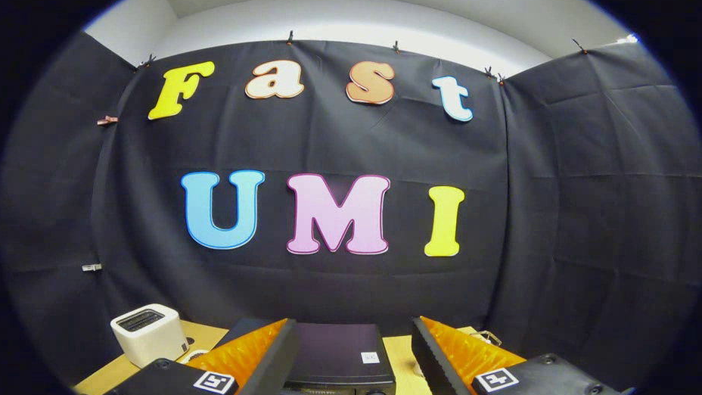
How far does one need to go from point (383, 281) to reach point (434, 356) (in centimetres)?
83.9

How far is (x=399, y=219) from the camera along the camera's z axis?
2.976 ft

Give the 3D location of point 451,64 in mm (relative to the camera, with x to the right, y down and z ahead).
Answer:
(508, -804, 1027)

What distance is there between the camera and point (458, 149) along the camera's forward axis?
0.981 meters

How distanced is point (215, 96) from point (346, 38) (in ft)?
2.163

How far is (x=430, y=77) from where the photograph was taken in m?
0.991

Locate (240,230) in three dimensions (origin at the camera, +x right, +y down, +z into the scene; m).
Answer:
(-0.392, 0.126, 0.814)

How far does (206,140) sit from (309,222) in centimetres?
54.7

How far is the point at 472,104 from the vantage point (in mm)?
1020

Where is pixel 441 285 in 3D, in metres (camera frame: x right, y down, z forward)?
(0.373, 0.407, 0.909)

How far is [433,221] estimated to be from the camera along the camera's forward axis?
3.045 feet

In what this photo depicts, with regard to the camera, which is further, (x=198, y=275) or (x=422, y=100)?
(x=422, y=100)

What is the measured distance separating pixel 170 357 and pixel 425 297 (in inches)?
37.42

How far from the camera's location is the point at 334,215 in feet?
2.849

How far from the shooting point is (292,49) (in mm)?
895

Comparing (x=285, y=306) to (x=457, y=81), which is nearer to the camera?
(x=285, y=306)

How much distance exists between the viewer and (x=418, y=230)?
3.004 ft

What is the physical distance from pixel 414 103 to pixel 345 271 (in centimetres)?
82.7

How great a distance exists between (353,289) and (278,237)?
35.0 centimetres

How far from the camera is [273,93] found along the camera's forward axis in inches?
34.31
